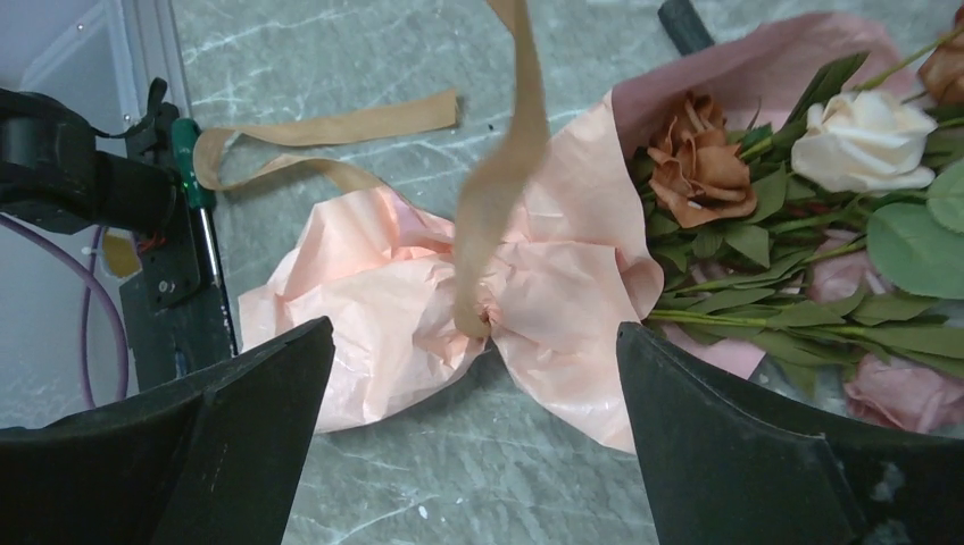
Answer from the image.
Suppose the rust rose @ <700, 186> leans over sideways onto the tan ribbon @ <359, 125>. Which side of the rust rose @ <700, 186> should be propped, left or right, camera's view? left
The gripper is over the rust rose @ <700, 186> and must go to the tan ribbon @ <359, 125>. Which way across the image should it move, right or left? left
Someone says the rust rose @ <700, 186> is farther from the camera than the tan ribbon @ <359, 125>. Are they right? no
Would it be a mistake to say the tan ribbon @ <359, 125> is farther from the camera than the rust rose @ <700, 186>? no
